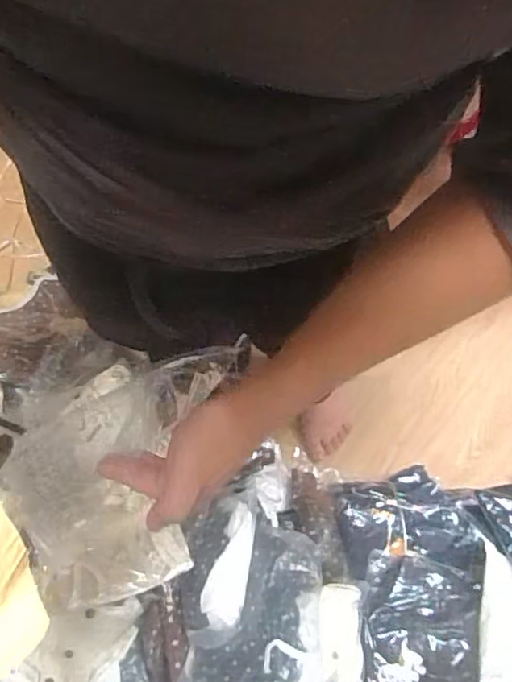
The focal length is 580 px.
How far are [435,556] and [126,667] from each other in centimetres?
58.4

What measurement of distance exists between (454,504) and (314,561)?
0.359m

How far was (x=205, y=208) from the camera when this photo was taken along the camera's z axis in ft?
1.087

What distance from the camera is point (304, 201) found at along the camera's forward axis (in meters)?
0.332

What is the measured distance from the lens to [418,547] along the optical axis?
3.679ft

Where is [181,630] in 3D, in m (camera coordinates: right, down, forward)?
(-0.126, 0.479, 0.972)

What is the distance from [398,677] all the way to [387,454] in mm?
441

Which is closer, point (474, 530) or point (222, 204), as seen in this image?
point (222, 204)

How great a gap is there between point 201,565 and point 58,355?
1.469 ft

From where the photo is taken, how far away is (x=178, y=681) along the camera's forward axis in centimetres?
93.7

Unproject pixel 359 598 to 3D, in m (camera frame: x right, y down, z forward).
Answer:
(0.175, 0.445, 1.033)

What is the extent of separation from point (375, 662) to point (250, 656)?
0.921 ft

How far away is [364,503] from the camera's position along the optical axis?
116.6 centimetres

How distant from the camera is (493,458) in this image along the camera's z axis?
4.459ft

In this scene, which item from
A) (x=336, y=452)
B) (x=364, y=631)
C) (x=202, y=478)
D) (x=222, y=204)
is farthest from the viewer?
(x=336, y=452)

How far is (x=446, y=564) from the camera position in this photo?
3.659 feet

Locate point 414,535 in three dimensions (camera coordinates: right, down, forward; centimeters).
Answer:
(29.6, 36.7, 113.0)

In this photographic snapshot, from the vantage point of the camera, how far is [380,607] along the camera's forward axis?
107.5 cm

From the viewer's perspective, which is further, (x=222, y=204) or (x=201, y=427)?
(x=201, y=427)

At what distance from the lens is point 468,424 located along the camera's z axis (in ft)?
4.541

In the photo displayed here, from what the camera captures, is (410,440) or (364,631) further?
(410,440)

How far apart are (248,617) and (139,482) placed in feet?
1.955

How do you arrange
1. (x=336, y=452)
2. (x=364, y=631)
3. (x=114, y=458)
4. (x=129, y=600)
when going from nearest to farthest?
(x=114, y=458) → (x=129, y=600) → (x=364, y=631) → (x=336, y=452)
